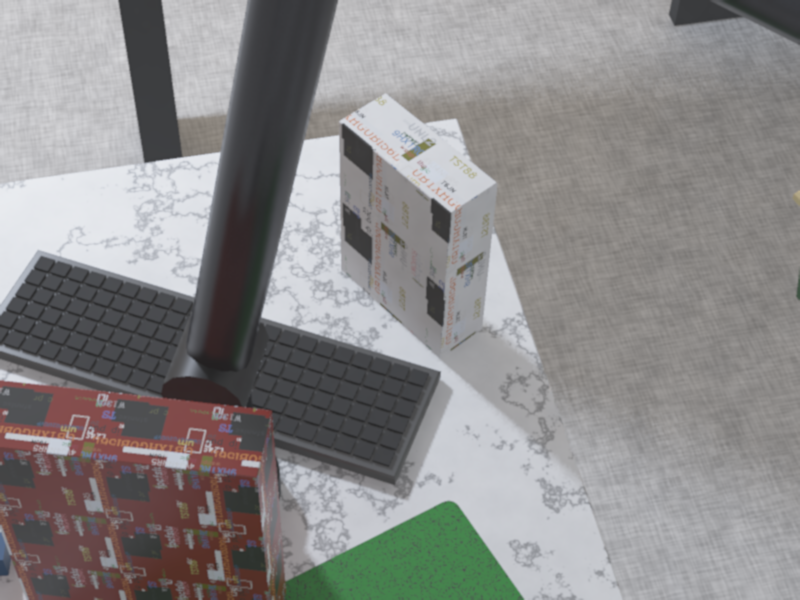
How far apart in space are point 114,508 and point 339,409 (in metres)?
0.338

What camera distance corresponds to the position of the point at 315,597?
129.8cm

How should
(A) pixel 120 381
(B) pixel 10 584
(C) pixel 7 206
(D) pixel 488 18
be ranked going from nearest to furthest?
(B) pixel 10 584
(A) pixel 120 381
(C) pixel 7 206
(D) pixel 488 18

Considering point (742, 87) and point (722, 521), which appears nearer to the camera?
point (722, 521)

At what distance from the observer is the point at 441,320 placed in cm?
141.7

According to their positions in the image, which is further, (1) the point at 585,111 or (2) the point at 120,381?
(1) the point at 585,111

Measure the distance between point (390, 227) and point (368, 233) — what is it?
4.7cm

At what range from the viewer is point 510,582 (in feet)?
4.303

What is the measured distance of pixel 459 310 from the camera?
142.7 centimetres

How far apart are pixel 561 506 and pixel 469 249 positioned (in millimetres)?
248

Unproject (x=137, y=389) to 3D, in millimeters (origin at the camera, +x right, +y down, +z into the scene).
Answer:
(-248, 85, 1416)

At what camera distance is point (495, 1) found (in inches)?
117.89

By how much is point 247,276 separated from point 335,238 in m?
0.489

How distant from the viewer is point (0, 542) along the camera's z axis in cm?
129.5

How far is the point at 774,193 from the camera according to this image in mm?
2682

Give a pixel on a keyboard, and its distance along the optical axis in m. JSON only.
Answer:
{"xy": [142, 335], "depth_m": 1.456}

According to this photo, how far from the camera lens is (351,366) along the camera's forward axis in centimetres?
143.8

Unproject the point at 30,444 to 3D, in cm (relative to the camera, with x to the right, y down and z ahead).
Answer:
(-26.2, 10.2, 106.2)
